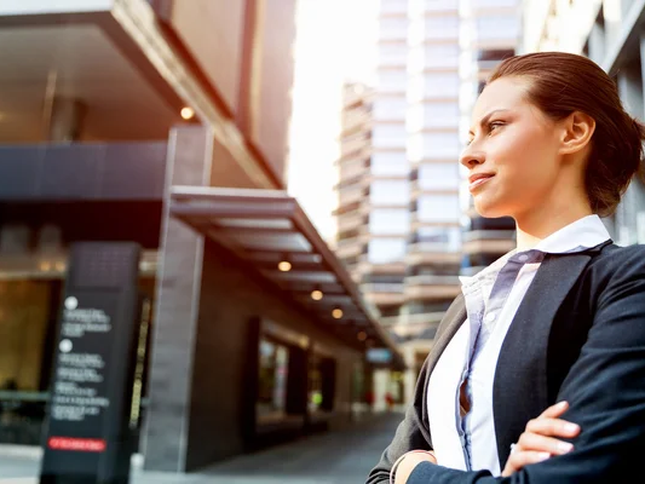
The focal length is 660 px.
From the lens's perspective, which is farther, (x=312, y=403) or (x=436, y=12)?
(x=436, y=12)

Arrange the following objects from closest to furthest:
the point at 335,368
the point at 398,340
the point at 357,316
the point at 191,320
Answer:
the point at 191,320, the point at 357,316, the point at 335,368, the point at 398,340

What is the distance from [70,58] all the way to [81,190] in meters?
2.32

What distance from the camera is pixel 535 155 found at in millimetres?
1251

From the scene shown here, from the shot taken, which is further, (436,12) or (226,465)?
(436,12)

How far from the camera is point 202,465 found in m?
10.9

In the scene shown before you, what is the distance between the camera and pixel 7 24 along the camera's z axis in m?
10.5

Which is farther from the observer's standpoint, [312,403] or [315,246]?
[312,403]

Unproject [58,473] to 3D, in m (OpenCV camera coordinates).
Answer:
(-2.68, 2.36, 6.79)

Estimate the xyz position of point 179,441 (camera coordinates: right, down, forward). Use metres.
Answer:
(-2.17, 3.02, 10.11)

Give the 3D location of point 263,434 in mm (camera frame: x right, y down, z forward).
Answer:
(-1256, 4091, 14081)

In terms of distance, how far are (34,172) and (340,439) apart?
11.1 m

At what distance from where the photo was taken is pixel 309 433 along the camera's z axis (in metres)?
20.3

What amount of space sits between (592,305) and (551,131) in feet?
1.20

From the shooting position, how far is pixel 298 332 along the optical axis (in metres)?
18.3

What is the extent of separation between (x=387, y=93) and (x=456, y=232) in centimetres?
1519

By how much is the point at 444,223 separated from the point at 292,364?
139 feet

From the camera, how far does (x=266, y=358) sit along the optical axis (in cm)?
1480

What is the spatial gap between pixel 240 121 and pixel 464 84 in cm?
4781

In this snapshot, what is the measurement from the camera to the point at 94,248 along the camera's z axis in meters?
7.33

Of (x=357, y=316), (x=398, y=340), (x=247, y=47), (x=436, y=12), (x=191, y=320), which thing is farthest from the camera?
(x=436, y=12)

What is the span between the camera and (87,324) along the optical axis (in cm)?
717

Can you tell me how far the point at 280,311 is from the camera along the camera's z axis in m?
16.2
